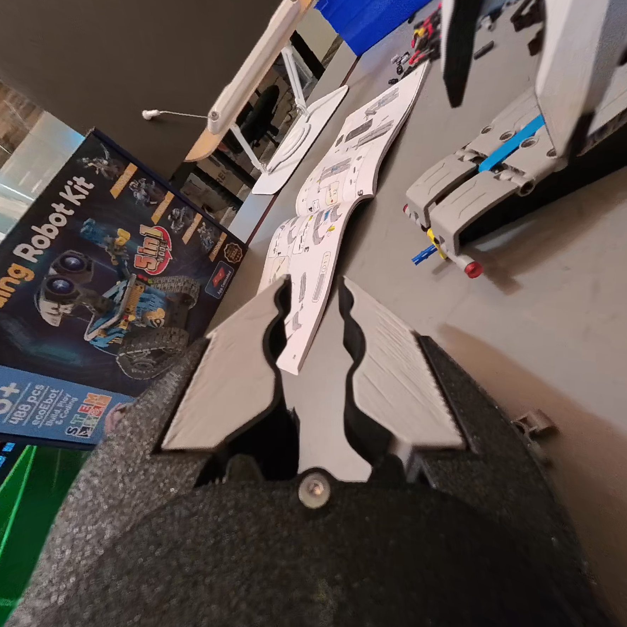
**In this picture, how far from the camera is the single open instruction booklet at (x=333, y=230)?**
26 centimeters

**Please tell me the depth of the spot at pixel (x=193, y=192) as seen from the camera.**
311 centimeters

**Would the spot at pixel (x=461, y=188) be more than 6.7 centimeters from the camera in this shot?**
yep

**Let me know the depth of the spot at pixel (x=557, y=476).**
10 centimeters

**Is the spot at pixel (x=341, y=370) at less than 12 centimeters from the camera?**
nope

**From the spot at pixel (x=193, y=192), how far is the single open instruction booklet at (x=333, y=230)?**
339 centimeters

